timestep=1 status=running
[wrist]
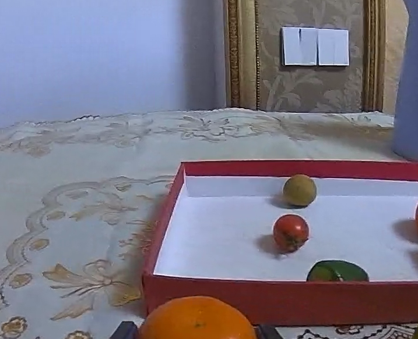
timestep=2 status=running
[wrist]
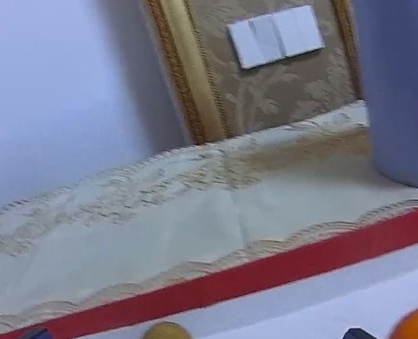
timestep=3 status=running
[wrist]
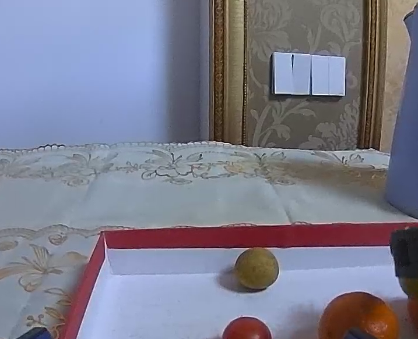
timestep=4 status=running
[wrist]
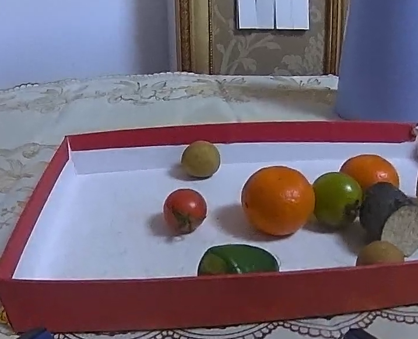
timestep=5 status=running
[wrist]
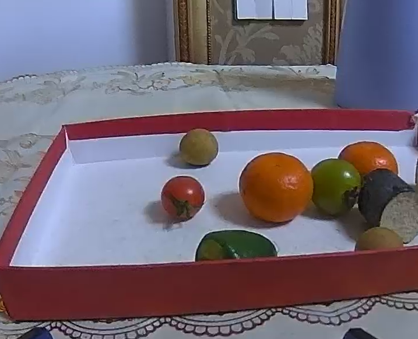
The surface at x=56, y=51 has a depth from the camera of 0.936 m.
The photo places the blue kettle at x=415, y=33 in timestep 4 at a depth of 0.405 m.
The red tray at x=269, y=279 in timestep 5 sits 0.187 m from the camera.
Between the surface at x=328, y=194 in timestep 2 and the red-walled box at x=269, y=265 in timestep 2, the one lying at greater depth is the surface at x=328, y=194 in timestep 2.
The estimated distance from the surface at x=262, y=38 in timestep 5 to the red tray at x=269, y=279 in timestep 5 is 0.850 m.
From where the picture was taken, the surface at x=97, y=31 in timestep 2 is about 0.824 m away.
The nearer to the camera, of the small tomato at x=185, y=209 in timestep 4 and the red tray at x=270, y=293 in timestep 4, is the red tray.
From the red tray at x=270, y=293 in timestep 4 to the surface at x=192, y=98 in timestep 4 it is 0.407 m.
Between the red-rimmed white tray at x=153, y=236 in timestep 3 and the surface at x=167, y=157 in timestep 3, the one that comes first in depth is the red-rimmed white tray at x=153, y=236 in timestep 3.
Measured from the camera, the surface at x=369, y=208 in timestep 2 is 0.302 m away.
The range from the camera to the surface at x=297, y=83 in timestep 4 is 0.655 m.
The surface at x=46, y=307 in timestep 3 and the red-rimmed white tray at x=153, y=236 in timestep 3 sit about 0.089 m from each other.
